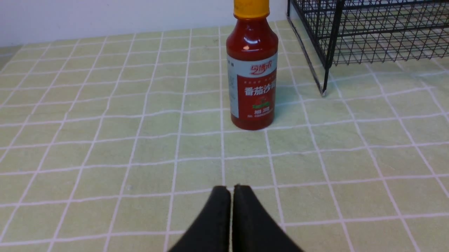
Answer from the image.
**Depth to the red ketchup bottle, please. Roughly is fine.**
29 centimetres

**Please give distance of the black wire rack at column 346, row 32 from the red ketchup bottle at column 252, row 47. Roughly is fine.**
28 centimetres

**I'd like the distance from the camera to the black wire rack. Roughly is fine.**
50 centimetres

